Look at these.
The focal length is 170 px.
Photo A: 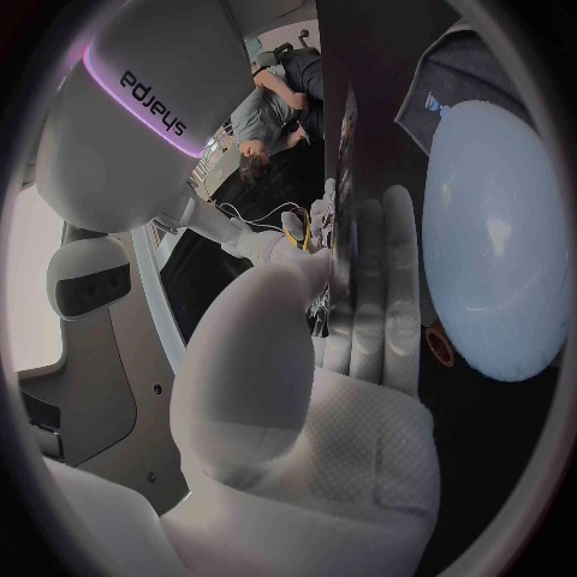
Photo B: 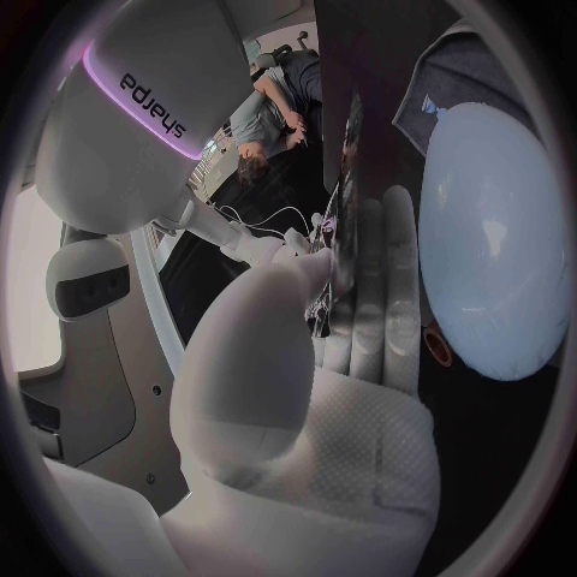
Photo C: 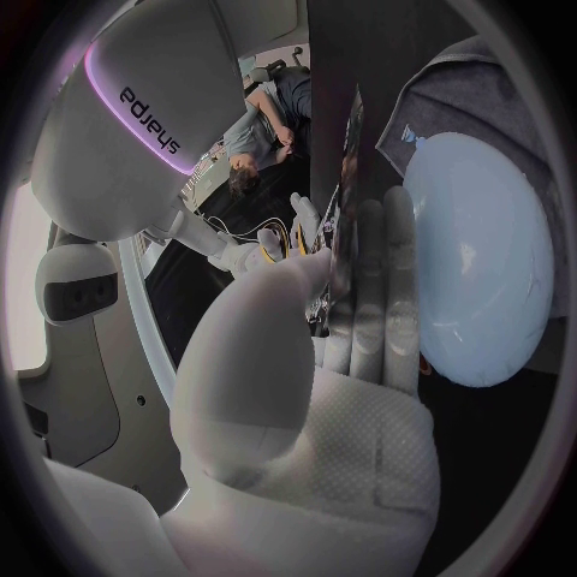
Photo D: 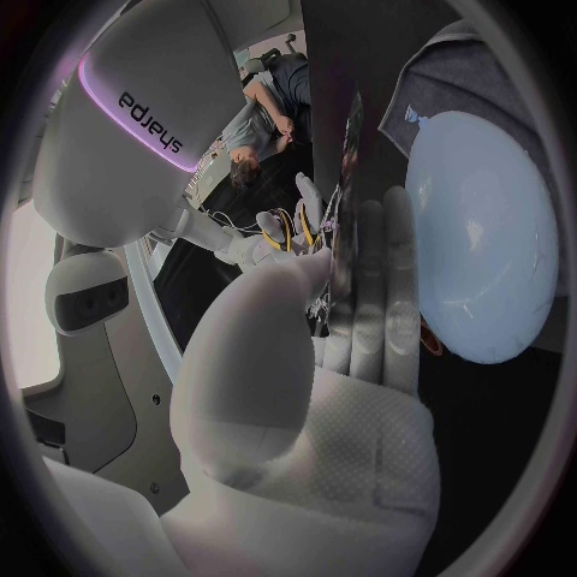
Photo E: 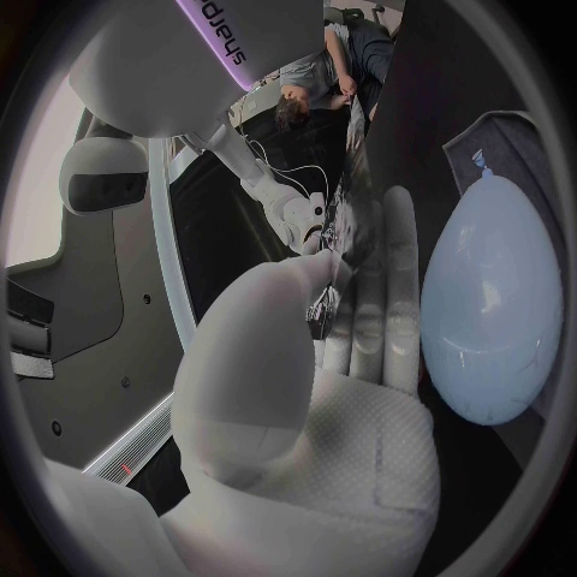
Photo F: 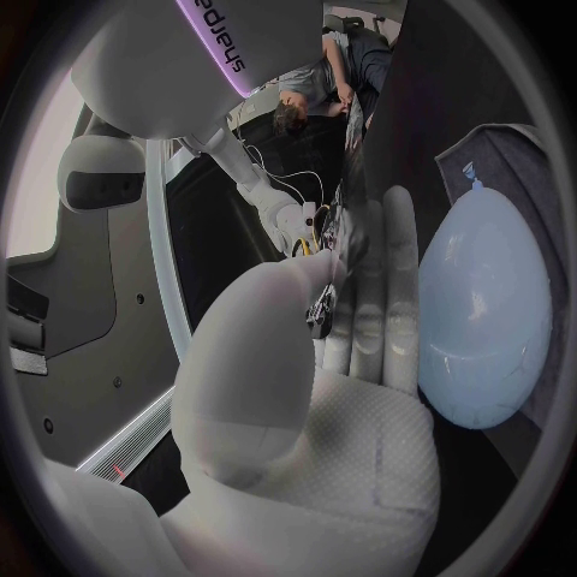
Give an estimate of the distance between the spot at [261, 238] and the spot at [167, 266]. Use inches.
42.2

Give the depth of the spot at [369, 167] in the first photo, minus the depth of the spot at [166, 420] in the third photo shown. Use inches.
-26.1

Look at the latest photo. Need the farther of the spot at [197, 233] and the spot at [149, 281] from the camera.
spot at [197, 233]

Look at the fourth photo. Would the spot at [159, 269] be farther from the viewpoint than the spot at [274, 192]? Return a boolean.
True

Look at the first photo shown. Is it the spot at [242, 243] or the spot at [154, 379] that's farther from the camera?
spot at [154, 379]

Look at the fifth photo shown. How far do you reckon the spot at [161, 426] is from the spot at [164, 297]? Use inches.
36.7

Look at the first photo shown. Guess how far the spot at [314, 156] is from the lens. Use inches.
50.8

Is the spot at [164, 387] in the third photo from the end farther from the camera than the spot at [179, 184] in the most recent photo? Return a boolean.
False

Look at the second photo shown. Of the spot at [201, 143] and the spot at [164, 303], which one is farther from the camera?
spot at [164, 303]

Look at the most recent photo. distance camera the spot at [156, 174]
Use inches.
54.2

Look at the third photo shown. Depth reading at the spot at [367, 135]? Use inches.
8.8

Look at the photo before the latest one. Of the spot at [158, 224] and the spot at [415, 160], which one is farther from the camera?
spot at [158, 224]

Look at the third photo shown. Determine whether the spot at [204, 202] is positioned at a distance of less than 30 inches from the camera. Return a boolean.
False

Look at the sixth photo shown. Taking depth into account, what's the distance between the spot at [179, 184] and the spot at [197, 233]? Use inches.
24.8

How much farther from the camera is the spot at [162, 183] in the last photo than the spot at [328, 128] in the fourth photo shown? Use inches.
44.9

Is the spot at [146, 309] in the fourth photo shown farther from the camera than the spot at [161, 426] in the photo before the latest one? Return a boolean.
True

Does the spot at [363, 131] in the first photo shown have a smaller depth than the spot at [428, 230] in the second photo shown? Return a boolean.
False

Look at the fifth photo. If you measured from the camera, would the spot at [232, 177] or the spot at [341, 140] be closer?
spot at [341, 140]

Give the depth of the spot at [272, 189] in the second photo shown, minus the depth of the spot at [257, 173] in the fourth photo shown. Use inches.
15.0

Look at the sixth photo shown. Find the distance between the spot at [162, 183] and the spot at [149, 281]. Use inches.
41.6

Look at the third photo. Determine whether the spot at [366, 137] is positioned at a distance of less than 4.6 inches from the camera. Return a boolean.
False

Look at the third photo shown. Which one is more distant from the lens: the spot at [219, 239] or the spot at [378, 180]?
spot at [219, 239]

